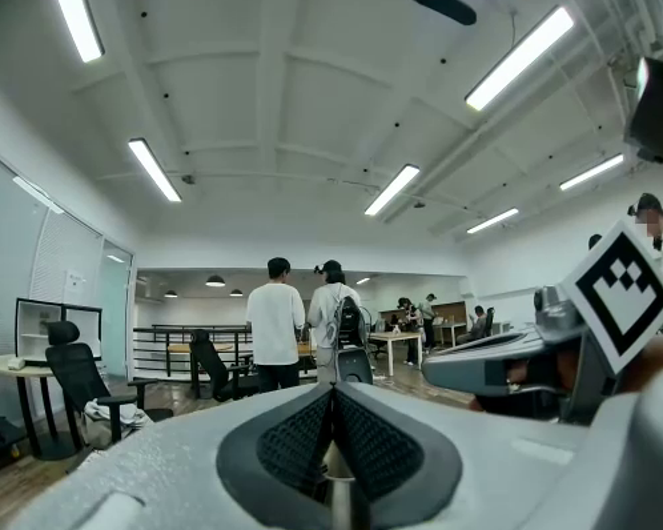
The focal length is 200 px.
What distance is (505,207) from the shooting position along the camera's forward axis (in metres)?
3.97

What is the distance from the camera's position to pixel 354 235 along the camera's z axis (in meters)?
4.59

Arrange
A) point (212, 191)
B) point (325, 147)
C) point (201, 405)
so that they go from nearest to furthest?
point (201, 405), point (325, 147), point (212, 191)

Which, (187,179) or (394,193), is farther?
(394,193)

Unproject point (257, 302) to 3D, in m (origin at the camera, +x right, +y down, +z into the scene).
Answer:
(-0.655, 0.328, 1.700)

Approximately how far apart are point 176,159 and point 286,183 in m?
2.00

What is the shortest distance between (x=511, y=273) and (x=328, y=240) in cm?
479.7

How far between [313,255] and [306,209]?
3.451ft

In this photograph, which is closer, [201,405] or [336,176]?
[201,405]

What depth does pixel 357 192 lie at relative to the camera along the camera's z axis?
4.11m

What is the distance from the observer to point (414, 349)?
14.331ft

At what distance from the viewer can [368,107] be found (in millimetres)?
2370

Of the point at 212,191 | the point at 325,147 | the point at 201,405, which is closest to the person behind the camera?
the point at 201,405

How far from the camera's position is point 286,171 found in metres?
3.49

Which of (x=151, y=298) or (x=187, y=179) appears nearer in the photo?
(x=187, y=179)

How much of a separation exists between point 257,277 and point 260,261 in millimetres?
1555

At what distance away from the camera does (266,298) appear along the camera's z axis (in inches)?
66.76

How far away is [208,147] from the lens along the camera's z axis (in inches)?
106.47

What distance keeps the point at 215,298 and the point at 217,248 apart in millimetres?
1865

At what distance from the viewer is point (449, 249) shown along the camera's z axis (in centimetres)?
538.6

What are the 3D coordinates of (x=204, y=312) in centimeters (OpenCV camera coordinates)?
(-331.8, 117.3, 465.5)

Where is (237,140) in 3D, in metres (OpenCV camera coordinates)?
(-1.422, -1.936, 2.728)

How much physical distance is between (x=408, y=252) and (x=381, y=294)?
5.231 ft
